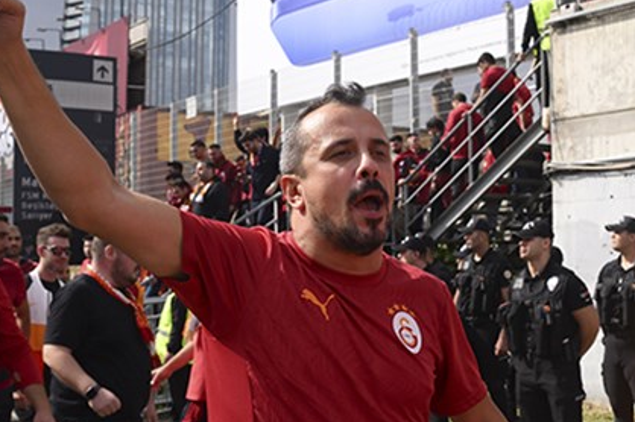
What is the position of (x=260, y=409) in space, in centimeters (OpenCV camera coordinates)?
(-14, 51, 289)

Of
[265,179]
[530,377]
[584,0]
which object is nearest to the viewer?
[530,377]

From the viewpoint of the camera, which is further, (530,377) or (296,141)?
(530,377)

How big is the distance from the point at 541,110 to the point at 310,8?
22512mm

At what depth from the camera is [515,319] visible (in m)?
8.16

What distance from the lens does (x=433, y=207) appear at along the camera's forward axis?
14.2m

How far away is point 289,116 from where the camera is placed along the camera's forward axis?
20.6 meters

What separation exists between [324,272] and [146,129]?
2398 centimetres

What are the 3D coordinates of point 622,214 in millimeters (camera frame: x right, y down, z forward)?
(3342, 47, 11827)

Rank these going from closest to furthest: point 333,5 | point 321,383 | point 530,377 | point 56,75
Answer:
1. point 321,383
2. point 530,377
3. point 56,75
4. point 333,5

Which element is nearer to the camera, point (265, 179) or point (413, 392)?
point (413, 392)

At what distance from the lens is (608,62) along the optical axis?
12210 mm

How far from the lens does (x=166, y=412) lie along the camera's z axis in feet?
44.0

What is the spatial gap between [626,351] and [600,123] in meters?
4.23

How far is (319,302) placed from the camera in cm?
300

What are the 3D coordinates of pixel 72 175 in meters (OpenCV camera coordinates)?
(-0.52, -0.08, 2.50)

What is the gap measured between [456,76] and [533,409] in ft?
38.8

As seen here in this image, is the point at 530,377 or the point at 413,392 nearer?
the point at 413,392

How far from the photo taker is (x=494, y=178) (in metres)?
13.3

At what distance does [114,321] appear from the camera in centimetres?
623

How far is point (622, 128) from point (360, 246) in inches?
377

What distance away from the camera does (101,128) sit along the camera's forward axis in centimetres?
2436

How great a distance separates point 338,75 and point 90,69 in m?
6.34
